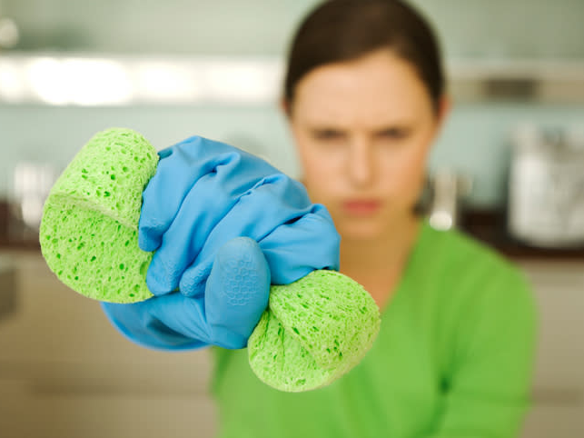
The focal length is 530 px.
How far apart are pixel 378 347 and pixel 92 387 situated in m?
0.90

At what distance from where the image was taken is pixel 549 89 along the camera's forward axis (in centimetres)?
151

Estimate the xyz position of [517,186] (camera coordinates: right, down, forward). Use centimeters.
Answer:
(61, -9, 145)

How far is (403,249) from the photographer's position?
72 cm

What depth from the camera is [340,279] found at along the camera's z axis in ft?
0.69

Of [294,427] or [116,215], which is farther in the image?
[294,427]

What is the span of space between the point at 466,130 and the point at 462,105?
8cm

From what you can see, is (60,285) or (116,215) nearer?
(116,215)

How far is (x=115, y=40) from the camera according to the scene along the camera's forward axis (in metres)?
1.68

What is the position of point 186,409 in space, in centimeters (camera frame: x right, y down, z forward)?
(-25, 45, 125)

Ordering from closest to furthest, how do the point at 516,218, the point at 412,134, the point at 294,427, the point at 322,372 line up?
the point at 322,372
the point at 412,134
the point at 294,427
the point at 516,218

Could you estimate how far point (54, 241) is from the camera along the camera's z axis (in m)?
0.22

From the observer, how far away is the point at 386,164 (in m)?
0.47

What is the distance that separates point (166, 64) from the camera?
147 centimetres

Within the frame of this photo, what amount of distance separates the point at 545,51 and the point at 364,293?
1.75 meters

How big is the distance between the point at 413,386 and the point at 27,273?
0.98m

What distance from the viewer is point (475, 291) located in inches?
26.5

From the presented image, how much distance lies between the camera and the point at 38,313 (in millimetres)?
1223

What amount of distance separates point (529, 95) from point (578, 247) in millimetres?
461

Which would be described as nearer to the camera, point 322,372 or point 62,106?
point 322,372

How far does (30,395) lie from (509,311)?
1112mm

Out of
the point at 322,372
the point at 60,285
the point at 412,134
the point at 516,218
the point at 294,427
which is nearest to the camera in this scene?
the point at 322,372

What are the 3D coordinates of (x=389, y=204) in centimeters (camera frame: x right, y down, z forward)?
(9, -1, 51)
